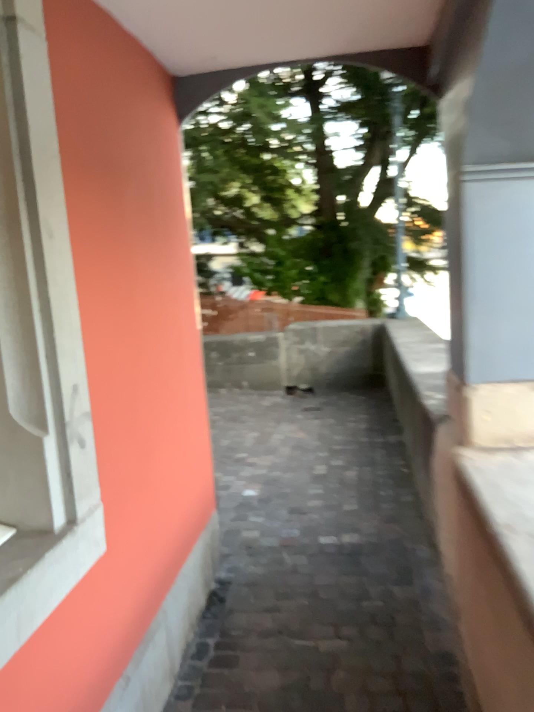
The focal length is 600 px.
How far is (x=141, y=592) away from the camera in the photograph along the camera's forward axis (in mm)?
1903

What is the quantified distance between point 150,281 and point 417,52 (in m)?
1.36

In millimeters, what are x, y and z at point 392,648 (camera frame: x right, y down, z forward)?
(449, 1065, 2127)

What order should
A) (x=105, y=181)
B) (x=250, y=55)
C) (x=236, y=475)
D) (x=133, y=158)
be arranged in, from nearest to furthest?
1. (x=105, y=181)
2. (x=133, y=158)
3. (x=250, y=55)
4. (x=236, y=475)

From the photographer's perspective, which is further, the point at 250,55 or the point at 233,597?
the point at 233,597

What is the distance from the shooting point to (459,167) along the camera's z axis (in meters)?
2.05

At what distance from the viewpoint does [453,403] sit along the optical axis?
8.02 feet

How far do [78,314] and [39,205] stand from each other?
0.28 metres

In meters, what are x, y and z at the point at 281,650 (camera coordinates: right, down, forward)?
(0.05, 1.10, 2.17)

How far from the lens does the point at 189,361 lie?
87.7 inches

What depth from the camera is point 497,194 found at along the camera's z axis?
202 centimetres

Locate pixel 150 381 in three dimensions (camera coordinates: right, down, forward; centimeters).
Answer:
(-39, 11, 202)

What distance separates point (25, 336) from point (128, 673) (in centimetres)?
101

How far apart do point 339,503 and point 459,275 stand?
170 centimetres

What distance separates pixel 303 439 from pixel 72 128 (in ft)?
12.0

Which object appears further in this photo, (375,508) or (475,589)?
(375,508)

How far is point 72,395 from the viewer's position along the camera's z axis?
4.87 ft

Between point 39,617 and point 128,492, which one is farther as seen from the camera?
point 128,492

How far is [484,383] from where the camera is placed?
7.07 ft

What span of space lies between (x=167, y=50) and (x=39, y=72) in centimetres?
88

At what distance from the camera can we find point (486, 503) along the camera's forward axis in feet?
5.25

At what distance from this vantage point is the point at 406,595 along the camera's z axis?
8.03 ft

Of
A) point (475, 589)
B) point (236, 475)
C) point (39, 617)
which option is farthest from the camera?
point (236, 475)
